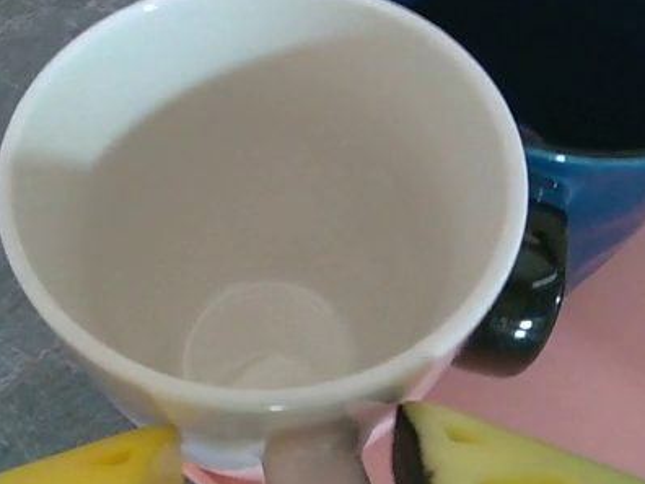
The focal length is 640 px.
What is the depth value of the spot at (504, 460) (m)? 0.074 metres
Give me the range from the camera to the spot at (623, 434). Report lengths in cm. 18.4 centimetres
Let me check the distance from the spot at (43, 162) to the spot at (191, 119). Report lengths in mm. 35 millimetres
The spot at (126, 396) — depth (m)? 0.084 metres
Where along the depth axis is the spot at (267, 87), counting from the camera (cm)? 12.9 centimetres
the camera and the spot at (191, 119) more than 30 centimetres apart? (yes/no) no
